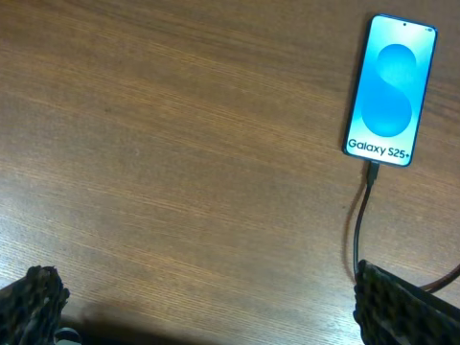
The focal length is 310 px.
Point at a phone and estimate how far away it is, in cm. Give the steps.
Pixel: (400, 46)
Endpoints: (376, 160), (406, 19)
Apparent size = sqrt((406 - 376)^2 + (160 - 19)^2) = 144 px
Physical size ≈ 15.7 cm
Distance from the camera = focal length * physical size / apparent size = 310 * 15.7 / 144 = 33.8 cm
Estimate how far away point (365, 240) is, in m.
0.34
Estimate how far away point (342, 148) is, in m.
0.34
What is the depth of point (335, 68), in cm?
33.9
